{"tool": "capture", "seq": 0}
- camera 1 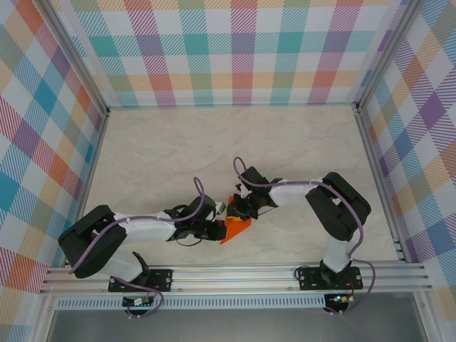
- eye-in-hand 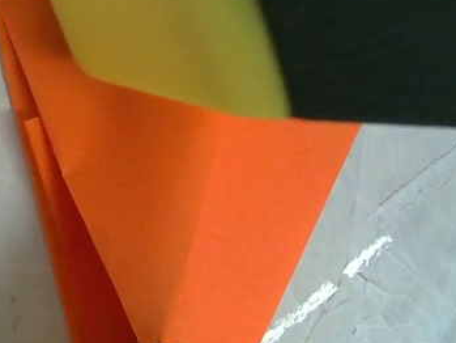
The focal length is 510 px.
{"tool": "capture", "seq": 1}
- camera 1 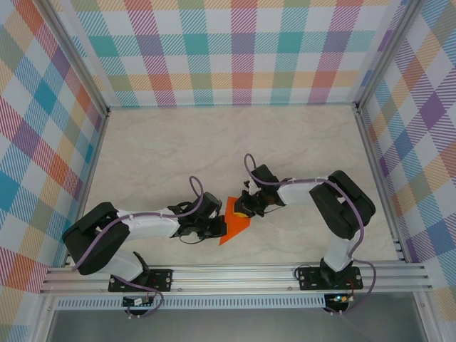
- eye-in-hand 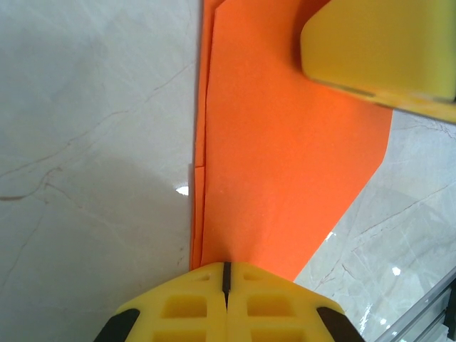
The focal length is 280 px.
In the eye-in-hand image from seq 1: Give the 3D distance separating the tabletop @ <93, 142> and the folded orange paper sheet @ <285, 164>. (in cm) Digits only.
5.9
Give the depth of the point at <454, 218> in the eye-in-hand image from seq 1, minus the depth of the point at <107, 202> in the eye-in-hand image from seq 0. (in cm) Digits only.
12.2
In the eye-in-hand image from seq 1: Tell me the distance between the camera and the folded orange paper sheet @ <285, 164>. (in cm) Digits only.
9.4
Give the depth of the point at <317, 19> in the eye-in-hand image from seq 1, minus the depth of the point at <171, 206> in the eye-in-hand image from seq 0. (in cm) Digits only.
-2.3
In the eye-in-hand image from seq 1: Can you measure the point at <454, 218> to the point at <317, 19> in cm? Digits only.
21.4
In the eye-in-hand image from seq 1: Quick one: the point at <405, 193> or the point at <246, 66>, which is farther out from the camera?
point at <405, 193>
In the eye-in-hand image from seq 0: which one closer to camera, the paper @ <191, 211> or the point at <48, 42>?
point at <48, 42>
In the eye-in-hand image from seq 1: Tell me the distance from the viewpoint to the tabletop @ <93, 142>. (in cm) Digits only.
6.2
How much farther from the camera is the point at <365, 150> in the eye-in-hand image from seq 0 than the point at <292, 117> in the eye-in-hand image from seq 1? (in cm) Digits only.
4.5
